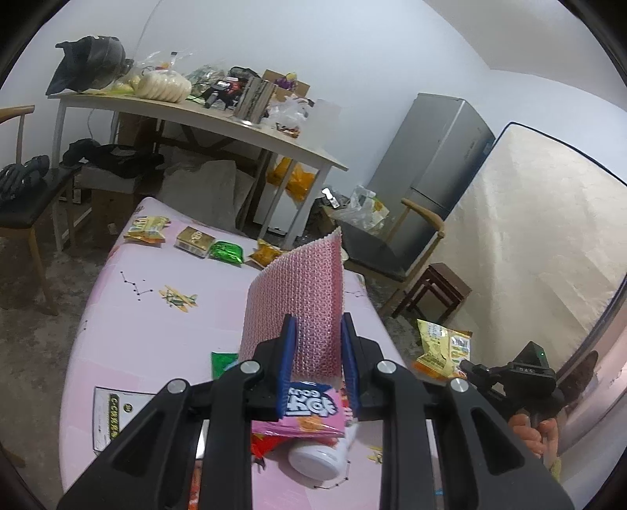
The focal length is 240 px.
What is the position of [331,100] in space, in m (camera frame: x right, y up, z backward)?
(0.143, 1.335, -1.626)

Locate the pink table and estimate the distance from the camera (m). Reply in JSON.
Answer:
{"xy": [157, 334], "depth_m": 0.278}

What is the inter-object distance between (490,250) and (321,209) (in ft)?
4.15

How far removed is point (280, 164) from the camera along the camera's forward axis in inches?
63.95

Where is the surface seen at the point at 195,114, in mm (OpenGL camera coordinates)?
(-339, 429, -532)

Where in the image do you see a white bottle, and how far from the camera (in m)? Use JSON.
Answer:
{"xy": [321, 459], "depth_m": 0.187}

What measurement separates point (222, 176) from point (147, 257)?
91.7 centimetres

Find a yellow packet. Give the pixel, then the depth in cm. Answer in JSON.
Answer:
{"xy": [147, 229], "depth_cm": 39.6}

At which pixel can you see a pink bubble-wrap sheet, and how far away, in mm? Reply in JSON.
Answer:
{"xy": [296, 302], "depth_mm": 123}

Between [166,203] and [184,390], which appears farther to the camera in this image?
[166,203]

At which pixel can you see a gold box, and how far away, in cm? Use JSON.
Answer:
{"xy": [195, 241], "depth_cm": 44.6}

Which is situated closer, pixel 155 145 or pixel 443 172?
pixel 155 145

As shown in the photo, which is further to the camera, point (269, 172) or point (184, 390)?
point (269, 172)

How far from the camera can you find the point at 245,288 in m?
0.45

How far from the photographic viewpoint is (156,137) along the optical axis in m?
1.26

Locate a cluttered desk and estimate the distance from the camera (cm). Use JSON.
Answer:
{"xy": [220, 117], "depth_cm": 57.0}

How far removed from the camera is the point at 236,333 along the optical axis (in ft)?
1.16

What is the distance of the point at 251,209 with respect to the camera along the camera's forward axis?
60.73 inches

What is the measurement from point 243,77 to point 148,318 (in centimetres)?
166.9

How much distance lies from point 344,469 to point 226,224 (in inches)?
50.31

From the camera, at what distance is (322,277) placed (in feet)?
0.41

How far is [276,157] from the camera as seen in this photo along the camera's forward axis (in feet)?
5.35

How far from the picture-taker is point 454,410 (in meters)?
0.05
